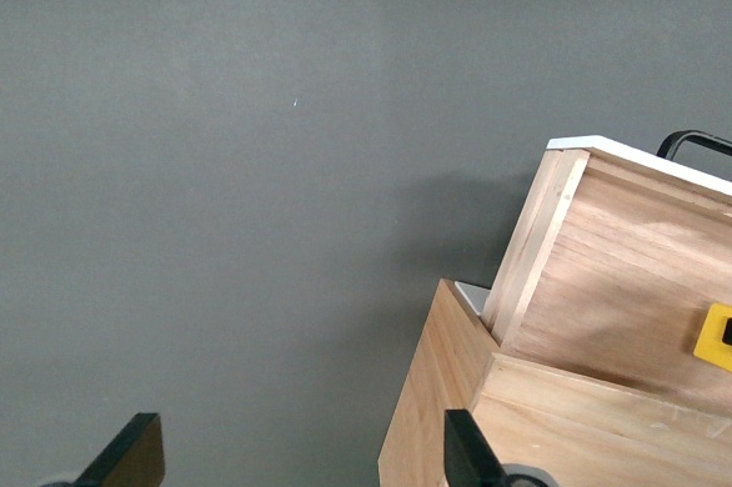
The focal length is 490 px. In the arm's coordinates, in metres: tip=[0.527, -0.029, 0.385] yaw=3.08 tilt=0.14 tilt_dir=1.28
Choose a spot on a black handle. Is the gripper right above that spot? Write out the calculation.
Black handle: at (702, 139)
Where the gripper would land: (338, 236)
Gap right in the picture ≈ 0.290 m
Gap up in the picture ≈ 0.101 m
Picture right, in the arm's axes = (cos(yaw), sin(yaw)) = (cos(3.08), sin(3.08)) = (-0.998, 0.062)
Picture up, in the arm's axes = (-sin(yaw), cos(yaw)) = (-0.062, -0.998)
Move = gap right × picture right + gap up × picture up = 0.290 × (-0.998, 0.062) + 0.101 × (-0.062, -0.998) = (-0.296, -0.083) m
Goal = tip + move = (0.527, -0.029) + (-0.296, -0.083) = (0.231, -0.112) m
Length of the move = √((-0.296)² + (-0.083)²) = 0.307 m
Lined up (within 0.02 m)? 0.307 ≥ 0.02, so no
